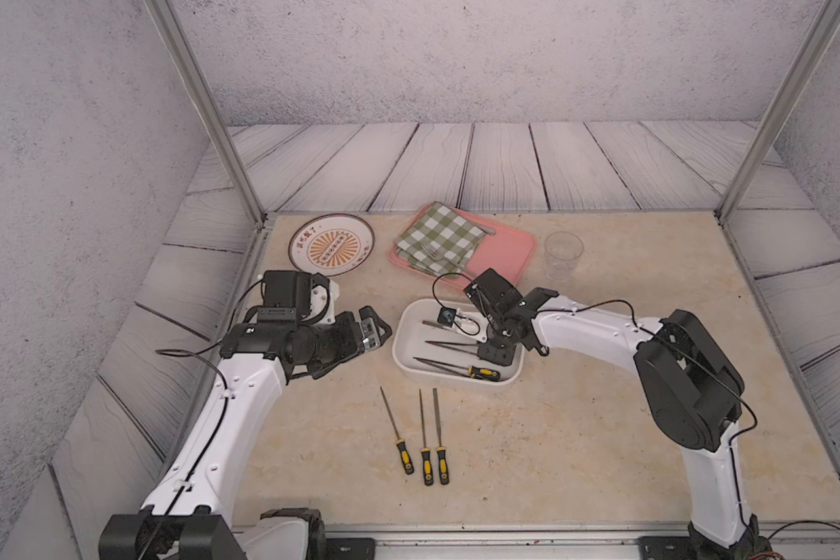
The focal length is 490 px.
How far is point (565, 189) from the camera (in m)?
1.222
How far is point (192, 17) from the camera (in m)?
0.900
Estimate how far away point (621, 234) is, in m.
1.198
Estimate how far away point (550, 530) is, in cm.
78.8
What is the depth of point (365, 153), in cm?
113.9
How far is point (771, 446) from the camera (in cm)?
86.4
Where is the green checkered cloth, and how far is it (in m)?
(440, 240), 1.160 m
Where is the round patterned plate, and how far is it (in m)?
(333, 243), 1.175 m
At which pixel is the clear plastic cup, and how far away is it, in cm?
(561, 248), 111.8 cm
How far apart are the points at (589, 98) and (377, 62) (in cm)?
44.2
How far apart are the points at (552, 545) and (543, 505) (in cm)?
5.7
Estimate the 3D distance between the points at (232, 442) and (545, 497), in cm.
55.0
